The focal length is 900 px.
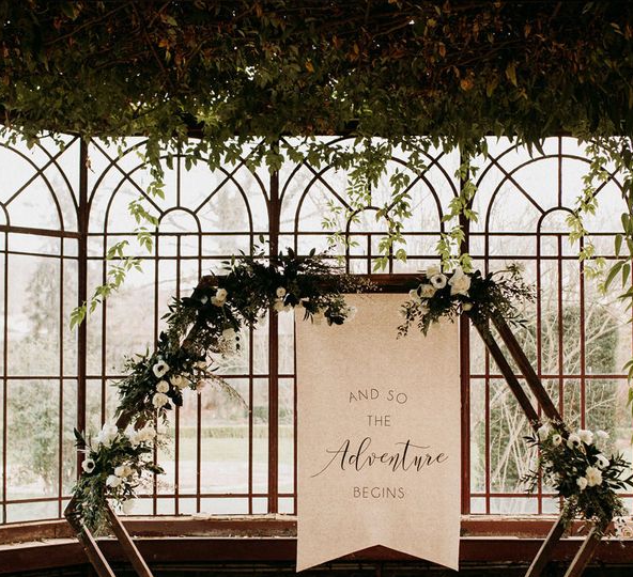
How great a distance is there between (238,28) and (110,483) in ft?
7.39

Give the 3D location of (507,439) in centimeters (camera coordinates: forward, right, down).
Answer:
(545, 115, 92)

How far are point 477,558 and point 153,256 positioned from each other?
8.52ft

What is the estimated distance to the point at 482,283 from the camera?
14.9 feet

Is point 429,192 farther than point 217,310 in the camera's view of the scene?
Yes

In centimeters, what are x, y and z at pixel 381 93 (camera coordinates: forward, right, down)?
(429, 31, -93)

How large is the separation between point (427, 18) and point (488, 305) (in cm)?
189

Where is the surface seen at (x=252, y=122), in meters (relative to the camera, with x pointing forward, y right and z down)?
(4.77, -0.34, -0.88)

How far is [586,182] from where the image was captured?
5.35m

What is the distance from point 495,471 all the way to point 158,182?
2624 mm

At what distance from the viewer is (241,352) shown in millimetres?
5514

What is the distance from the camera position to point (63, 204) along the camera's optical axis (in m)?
5.39

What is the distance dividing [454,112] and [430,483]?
1890 mm

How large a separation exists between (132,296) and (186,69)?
211 centimetres

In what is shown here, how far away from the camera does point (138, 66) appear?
3674 mm

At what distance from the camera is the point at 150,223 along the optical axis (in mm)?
5469

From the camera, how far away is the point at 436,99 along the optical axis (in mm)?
3985

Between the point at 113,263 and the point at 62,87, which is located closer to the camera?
the point at 62,87

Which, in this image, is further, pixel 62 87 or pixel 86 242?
pixel 86 242

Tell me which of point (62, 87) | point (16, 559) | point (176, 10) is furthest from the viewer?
point (16, 559)

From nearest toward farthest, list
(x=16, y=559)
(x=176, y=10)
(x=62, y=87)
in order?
1. (x=176, y=10)
2. (x=62, y=87)
3. (x=16, y=559)

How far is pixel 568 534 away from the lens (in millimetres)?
5202

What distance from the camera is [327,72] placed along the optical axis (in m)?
4.09
